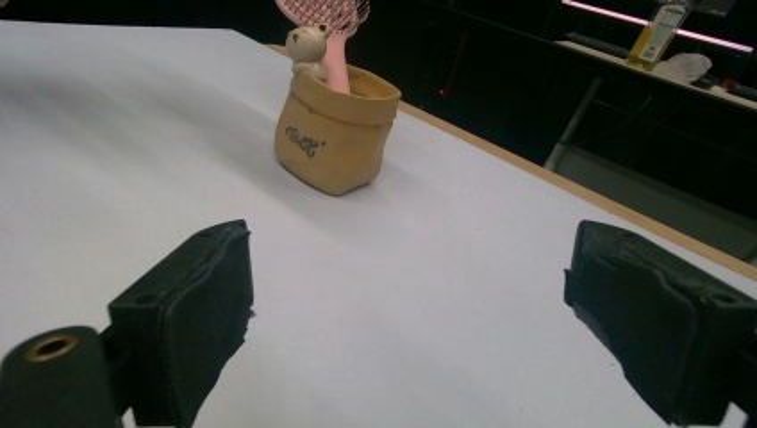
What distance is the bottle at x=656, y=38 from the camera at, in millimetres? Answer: 1045 mm
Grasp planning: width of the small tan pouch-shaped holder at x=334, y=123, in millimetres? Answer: 75 mm
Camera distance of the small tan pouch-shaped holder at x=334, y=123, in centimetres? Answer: 25.7 cm
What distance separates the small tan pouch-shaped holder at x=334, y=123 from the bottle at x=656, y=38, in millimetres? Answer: 1188 mm
